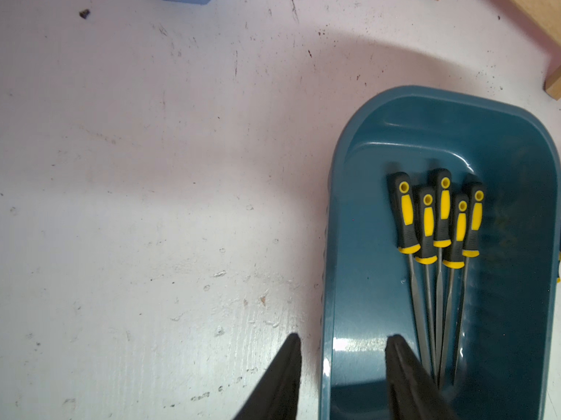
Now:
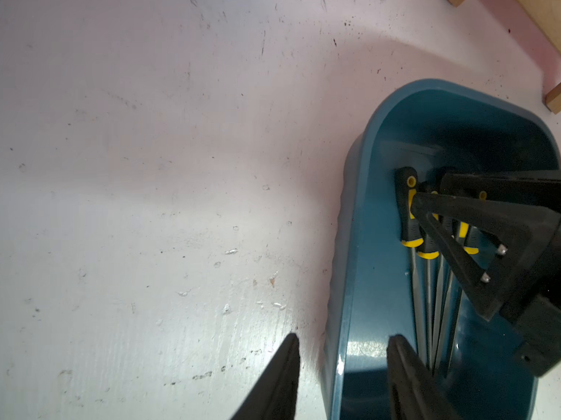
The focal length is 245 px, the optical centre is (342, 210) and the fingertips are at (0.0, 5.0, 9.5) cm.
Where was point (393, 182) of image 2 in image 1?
[383, 189]
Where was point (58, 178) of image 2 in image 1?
[47, 217]
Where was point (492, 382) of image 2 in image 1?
[498, 390]
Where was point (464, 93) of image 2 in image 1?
[443, 97]
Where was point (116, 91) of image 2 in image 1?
[95, 128]
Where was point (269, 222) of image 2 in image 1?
[255, 242]
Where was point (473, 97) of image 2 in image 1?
[454, 99]
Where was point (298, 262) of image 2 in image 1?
[288, 279]
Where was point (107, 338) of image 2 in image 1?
[105, 366]
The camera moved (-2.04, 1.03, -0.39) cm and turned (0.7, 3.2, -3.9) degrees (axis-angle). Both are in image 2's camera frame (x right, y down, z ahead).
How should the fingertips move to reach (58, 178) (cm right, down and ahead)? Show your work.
Same point in image 1: (47, 217)
Lens distortion: small
Corrected for the turn = (47, 217) rotated by (-0.7, -3.2, 3.9) degrees = (11, 199)
Shift in x = 11 - 58 = -47 px
Pixels from centre = 11 - 342 = -331 px
Depth = (focal length × move right - pixels from centre × move ahead) / shift = (245 × (-2.04) - (-331) × (-0.39)) / (-47) = (-499.8 - 129.09) / (-47) = -628.89 / (-47) = 13.4 cm
Right of the camera = (x - centre x) × depth / focal length = (58 - 342) × 13.4 / 245 = -15.5 cm
Down from the camera = (y - centre y) × depth / focal length = (178 - 210) × 13.4 / 245 = -1.8 cm
Offset = (right, down, depth) - fingertips = (-15.5, -1.8, 13.4) - (0.0, 5.0, 9.5) = (-15.5, -6.8, 3.9) cm
If I closed now, would that point be between the fingertips? no
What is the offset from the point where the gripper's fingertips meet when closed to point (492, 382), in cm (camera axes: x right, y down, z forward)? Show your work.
Same point in image 1: (498, 390)
Lens distortion: small
Corrected for the turn = (498, 390) rotated by (-0.7, -3.2, 3.9) degrees = (469, 398)
Shift in x = 469 - 492 = -23 px
Pixels from centre = 469 - 342 = 127 px
Depth = (focal length × move right - pixels from centre × move ahead) / shift = (245 × (-2.04) - 127 × (-0.39)) / (-23) = (-499.8 - (-49.53)) / (-23) = -450.27 / (-23) = 19.6 cm
Right of the camera ≈ 12.0 cm
Down from the camera ≈ 12.9 cm
Offset = (right, down, depth) - fingertips = (12.0, 12.9, 19.6) - (0.0, 5.0, 9.5) = (12.0, 7.9, 10.1) cm
If I closed now, would that point be between the fingertips? no
